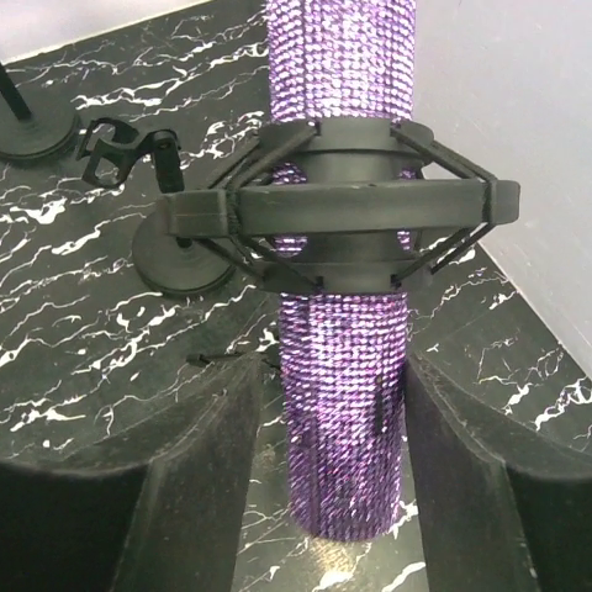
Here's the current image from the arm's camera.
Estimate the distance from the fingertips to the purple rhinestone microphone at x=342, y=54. About 8.6 cm.
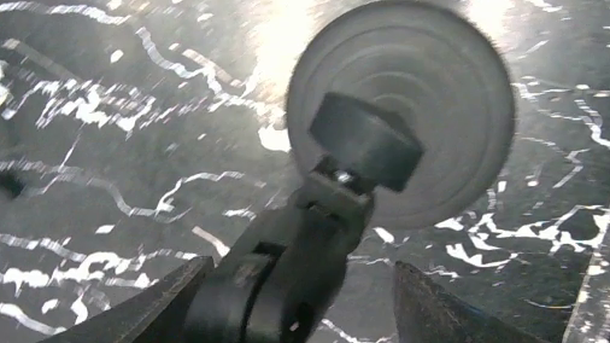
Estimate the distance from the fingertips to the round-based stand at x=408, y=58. About 14.6 cm.
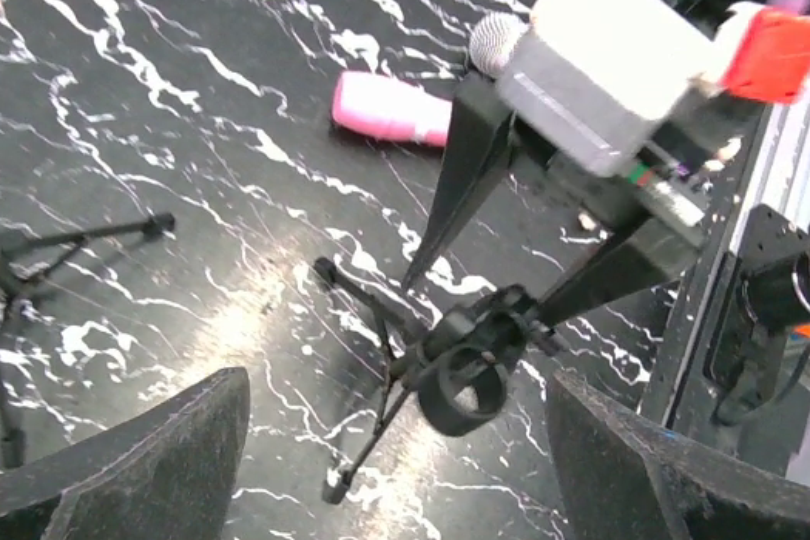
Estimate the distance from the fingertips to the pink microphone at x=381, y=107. About 34.5 cm.
